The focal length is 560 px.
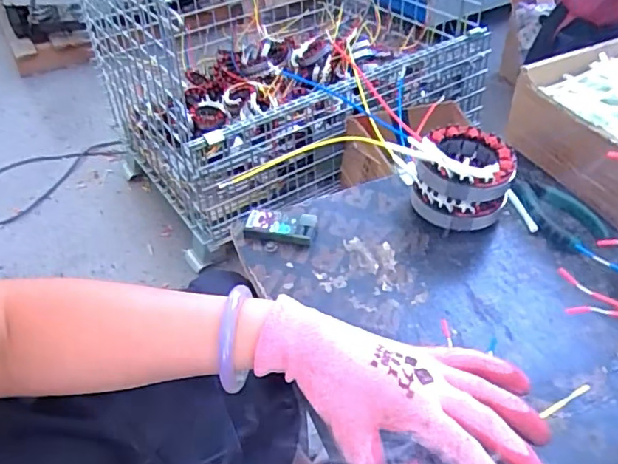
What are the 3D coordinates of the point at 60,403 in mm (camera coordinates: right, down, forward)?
(-169, 117, 373)

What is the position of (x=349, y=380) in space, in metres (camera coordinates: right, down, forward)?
(0.024, 0.088, 0.334)

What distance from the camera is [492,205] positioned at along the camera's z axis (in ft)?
1.709

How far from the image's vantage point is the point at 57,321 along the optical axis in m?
0.350

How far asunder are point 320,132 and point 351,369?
917 millimetres

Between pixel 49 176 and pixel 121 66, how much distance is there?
18.58 inches

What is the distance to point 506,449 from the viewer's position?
33.2cm

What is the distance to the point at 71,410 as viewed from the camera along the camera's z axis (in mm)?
371

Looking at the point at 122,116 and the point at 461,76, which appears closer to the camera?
the point at 461,76

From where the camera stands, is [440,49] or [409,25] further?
[409,25]

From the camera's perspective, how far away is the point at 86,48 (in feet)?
6.706

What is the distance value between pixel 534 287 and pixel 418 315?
10.8 centimetres

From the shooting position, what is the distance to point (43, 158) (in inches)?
65.31

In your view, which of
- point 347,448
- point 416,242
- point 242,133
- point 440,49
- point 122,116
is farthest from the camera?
point 122,116

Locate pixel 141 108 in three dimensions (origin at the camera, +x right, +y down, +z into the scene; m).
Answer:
(-0.406, -0.299, 1.332)

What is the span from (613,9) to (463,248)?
656 millimetres

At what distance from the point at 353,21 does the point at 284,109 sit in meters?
0.642

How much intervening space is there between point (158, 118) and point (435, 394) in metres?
1.074

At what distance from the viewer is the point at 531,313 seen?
471 millimetres

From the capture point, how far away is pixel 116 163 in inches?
64.41

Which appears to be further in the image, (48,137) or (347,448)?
(48,137)

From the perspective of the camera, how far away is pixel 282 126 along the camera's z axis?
113.5 cm

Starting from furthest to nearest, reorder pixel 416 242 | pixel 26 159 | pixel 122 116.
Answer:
pixel 26 159, pixel 122 116, pixel 416 242
